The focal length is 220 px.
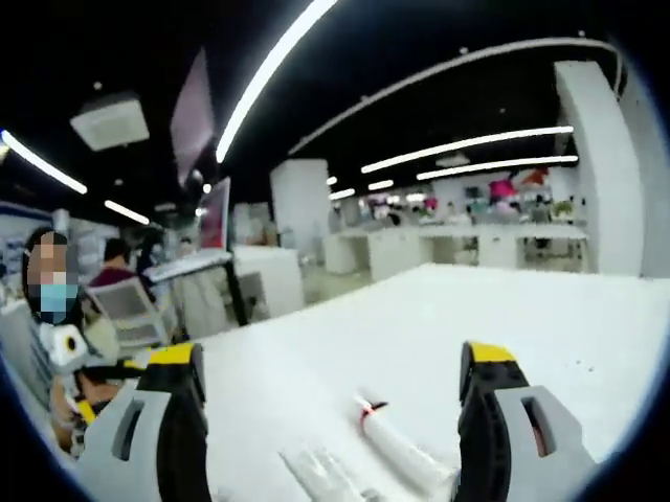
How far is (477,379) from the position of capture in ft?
0.20

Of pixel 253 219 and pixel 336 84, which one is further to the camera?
pixel 253 219

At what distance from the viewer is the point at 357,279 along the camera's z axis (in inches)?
130.03

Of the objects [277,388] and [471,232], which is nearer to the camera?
[277,388]

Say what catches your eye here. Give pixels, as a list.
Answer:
- red band (364, 414)

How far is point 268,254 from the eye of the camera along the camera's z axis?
2048 mm

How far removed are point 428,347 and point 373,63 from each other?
280.9cm

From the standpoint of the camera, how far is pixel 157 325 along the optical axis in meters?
1.08

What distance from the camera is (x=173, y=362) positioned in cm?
7.0

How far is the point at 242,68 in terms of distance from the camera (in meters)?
1.64

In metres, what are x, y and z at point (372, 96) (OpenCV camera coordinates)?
(0.518, -2.035, 2.415)

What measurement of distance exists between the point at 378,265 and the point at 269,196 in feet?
10.48

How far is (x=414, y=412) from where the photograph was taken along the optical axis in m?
0.21

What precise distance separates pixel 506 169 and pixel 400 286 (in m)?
5.34

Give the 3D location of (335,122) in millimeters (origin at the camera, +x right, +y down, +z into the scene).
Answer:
(38, -2039, 3159)

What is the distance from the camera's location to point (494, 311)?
0.41 metres

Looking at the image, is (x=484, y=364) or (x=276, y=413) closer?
(x=484, y=364)

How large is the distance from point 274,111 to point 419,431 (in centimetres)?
364.3
